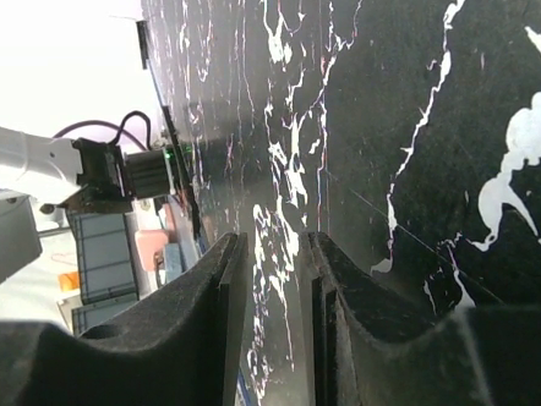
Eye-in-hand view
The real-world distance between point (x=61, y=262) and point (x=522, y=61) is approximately 121.4 inches.
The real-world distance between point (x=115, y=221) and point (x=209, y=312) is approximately 118.5 inches.
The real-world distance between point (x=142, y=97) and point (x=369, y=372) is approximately 36.2 inches.
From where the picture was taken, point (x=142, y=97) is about 36.1 inches away.
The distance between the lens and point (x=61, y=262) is 112.7 inches.
